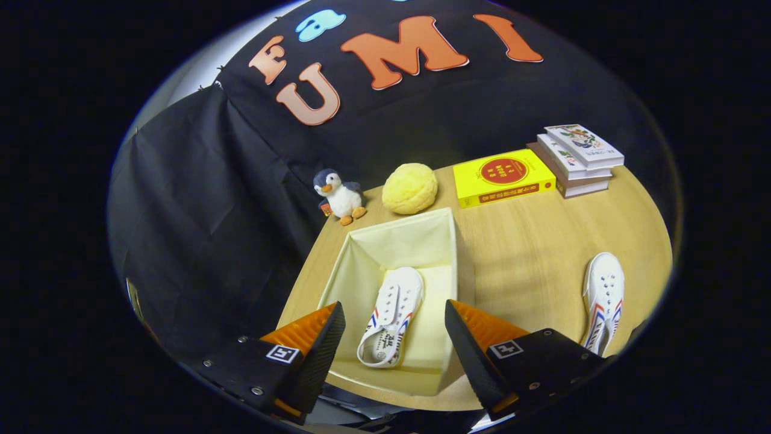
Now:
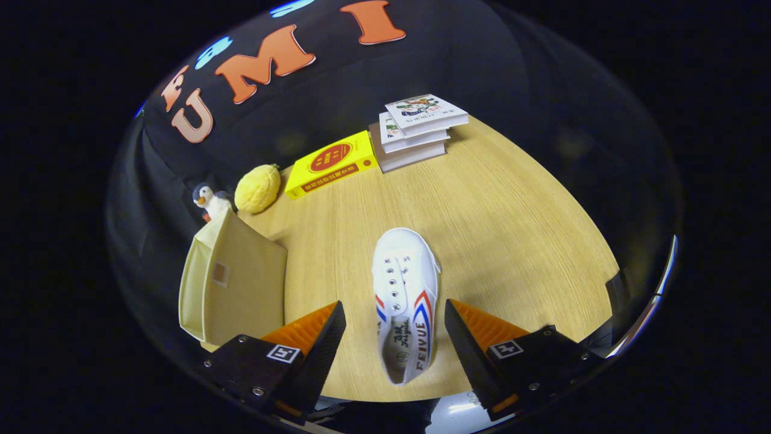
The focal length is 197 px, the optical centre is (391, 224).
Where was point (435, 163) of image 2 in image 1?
[602, 197]
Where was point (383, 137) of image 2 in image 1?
[565, 163]
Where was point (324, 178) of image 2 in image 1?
[506, 192]
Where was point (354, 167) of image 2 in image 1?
[536, 187]
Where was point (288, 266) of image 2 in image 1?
[478, 283]
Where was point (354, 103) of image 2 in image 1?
[507, 117]
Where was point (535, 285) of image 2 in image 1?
out of view
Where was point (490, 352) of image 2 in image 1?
on the gripper
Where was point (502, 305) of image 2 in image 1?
out of view
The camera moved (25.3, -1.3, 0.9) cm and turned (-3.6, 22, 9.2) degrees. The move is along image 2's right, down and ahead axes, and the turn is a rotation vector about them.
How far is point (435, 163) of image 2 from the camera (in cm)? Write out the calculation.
Same point in image 1: (602, 197)
Lens distortion: too large to triangulate
Estimated depth ≈ 40.9 cm
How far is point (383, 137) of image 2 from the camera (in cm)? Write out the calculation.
Same point in image 1: (565, 163)
Lens distortion: too large to triangulate
Estimated depth ≈ 42.2 cm
